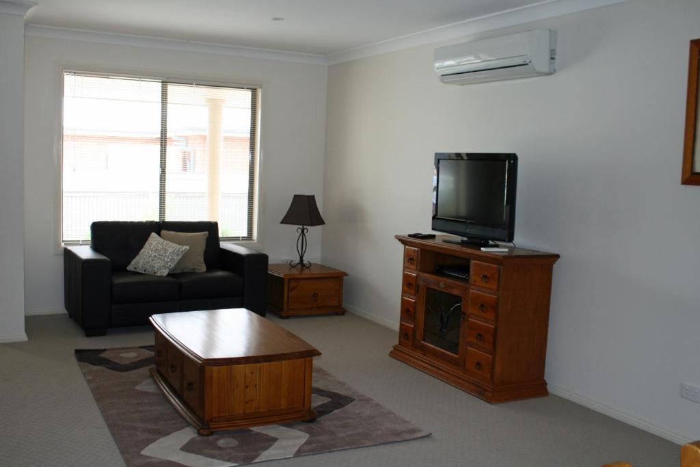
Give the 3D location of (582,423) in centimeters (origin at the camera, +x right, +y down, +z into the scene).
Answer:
(134, 109, 400)

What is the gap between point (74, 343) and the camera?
523 cm

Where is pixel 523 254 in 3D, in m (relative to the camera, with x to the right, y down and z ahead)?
(1.07, 0.13, 4.27)

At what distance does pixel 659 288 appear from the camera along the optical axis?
3838 millimetres

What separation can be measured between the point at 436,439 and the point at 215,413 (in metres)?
1.17

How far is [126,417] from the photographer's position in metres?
3.79

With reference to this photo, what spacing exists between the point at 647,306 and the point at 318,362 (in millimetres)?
2252

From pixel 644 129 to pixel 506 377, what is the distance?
1685 millimetres

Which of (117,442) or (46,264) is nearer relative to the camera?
(117,442)

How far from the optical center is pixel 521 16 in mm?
4707

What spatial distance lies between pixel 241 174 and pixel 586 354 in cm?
401

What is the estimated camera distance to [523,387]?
440cm

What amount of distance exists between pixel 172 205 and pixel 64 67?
156 cm

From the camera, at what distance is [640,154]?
12.9 ft

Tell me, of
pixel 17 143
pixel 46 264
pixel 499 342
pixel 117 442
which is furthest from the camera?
pixel 46 264

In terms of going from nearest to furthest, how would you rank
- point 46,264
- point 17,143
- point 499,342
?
point 499,342
point 17,143
point 46,264

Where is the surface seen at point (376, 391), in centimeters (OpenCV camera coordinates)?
(17, 100, 442)

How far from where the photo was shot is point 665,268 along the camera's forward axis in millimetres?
3807

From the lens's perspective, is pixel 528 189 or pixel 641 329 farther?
pixel 528 189

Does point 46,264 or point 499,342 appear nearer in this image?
point 499,342

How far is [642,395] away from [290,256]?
4.10 meters

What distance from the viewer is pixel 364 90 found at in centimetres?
657

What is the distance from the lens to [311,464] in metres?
3.30
